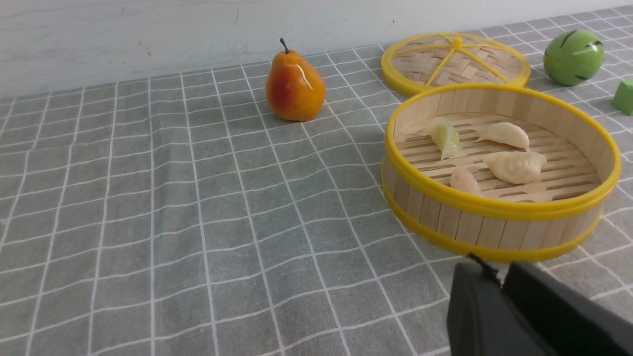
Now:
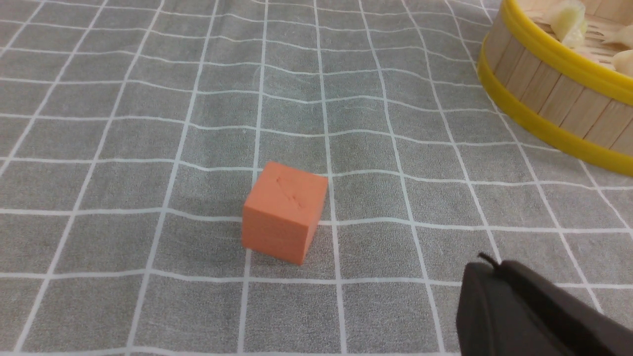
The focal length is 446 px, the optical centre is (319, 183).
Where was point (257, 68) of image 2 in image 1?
[201, 257]
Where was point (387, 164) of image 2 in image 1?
[327, 322]
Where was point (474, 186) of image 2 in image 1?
[400, 317]
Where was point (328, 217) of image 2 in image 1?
out of view
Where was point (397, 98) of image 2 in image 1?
[323, 249]
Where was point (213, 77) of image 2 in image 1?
[165, 280]
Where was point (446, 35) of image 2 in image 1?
[351, 165]
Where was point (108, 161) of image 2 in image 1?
out of view
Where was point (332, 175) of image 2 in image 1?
[284, 349]
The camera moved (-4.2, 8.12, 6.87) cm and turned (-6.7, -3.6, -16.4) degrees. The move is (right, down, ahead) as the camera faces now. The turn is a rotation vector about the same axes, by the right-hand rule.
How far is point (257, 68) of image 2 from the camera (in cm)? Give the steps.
Same point in image 1: (201, 257)
Lens distortion: small
Without the rotation = (201, 257) rotated by (6.7, 3.6, 16.4) degrees = (223, 173)
Parallax in y = 173 − 68 = 105 px
Pixels from centre = 173 − 183 = -10 px
Depth = (focal length × move down − pixels from centre × move ahead) ÷ parallax = (446 × 8.12 − (-10) × 6.87) ÷ 105 = (3621.52 − (-68.7)) ÷ 105 = 3690.22 ÷ 105 = 35.1 cm
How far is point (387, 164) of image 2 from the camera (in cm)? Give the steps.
Same point in image 1: (327, 322)
Lens distortion: small
Without the rotation = (327, 322) rotated by (6.7, 3.6, 16.4) degrees = (323, 268)
Parallax in y = 268 − 164 = 104 px
Pixels from centre = 268 − 183 = 85 px
Depth = (focal length × move down − pixels from centre × move ahead) ÷ parallax = (446 × 8.12 − 85 × 6.87) ÷ 104 = (3621.52 − 583.95) ÷ 104 = 3037.57 ÷ 104 = 29.2 cm
